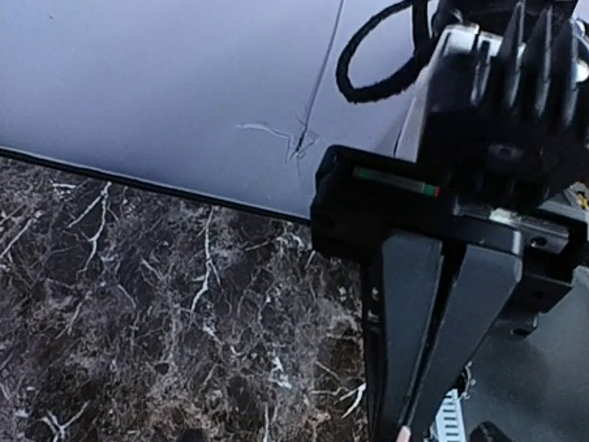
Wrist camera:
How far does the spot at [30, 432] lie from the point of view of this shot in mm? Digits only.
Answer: 371
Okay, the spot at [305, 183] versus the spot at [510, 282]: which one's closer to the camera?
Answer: spot at [510, 282]
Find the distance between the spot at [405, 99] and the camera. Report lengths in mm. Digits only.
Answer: 632
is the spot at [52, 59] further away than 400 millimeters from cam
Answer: yep
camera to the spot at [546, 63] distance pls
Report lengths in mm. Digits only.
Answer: 64
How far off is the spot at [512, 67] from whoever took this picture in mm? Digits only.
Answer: 65
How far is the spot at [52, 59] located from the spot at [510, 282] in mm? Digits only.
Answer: 722
